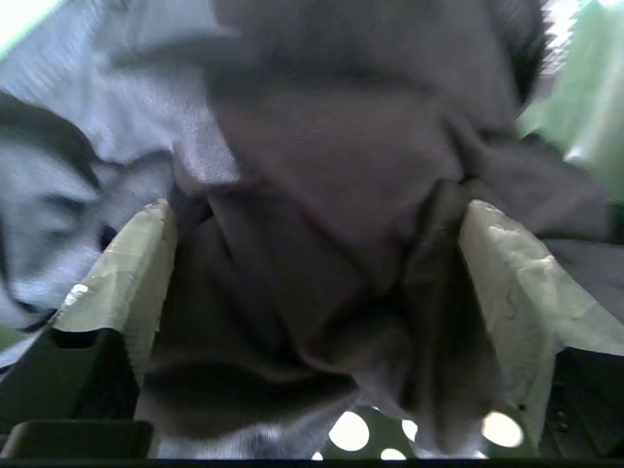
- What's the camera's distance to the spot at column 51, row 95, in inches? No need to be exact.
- 5 in
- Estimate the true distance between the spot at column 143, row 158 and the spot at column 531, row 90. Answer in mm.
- 136 mm
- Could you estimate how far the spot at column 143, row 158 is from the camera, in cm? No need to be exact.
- 13 cm
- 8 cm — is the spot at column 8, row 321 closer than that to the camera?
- No
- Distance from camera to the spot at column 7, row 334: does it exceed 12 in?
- No
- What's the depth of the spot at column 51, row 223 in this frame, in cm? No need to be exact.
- 13 cm
